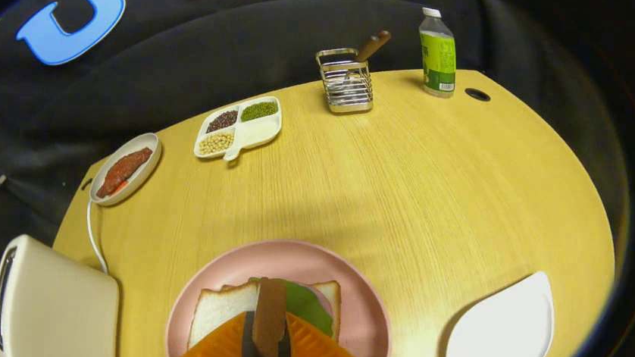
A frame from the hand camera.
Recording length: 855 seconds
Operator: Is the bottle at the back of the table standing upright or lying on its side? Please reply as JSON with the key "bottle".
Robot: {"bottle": "upright"}
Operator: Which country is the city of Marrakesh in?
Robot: Marrakesh is in Morocco.
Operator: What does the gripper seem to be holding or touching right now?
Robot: A brown handle
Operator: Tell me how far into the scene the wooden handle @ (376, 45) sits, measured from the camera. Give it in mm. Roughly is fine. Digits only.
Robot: 273
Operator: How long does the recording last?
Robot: 855 seconds
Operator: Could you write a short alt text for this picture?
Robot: A robot's view of a wooden table set with bread on a pink plate, a divided dish of grains, and other kitchen items.
